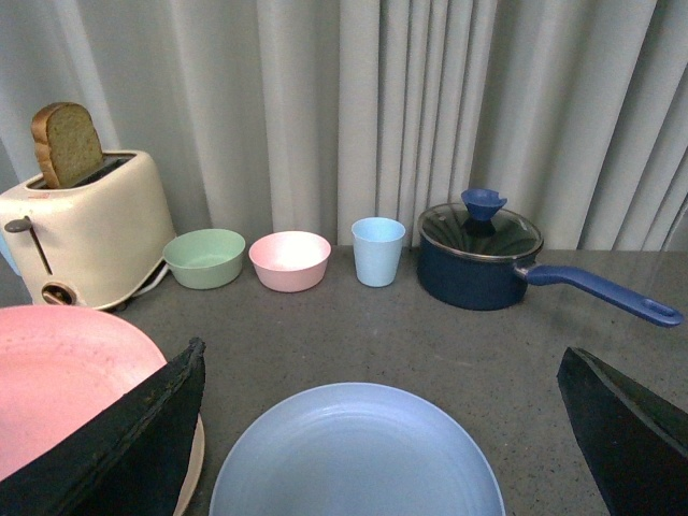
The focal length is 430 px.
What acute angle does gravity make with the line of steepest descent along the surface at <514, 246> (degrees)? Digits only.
89
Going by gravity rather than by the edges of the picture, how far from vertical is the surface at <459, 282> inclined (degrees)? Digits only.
3
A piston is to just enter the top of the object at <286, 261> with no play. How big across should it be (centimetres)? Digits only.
11
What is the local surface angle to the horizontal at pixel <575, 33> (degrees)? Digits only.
89
